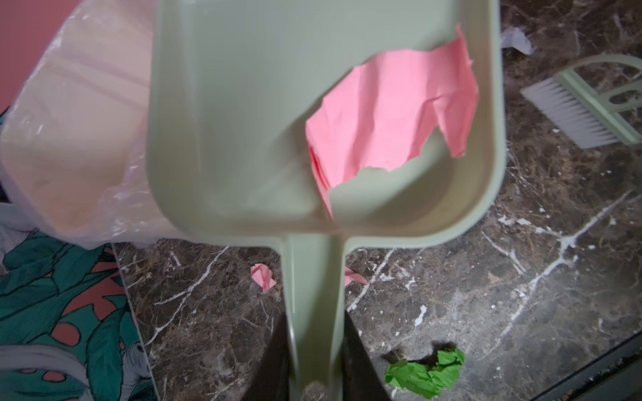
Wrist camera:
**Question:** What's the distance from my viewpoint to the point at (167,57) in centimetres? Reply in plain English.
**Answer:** 9.4cm or so.

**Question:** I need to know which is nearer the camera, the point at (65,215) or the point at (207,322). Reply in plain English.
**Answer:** That would be the point at (65,215).

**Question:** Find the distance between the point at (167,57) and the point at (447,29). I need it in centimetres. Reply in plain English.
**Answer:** roughly 11.6cm

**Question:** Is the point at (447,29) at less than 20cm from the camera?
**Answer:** Yes

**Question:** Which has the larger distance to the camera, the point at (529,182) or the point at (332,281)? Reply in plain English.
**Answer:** Looks like the point at (529,182).

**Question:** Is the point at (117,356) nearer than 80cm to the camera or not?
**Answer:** Yes

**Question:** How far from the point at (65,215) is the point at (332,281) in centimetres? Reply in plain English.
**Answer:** They're about 26.4cm apart.

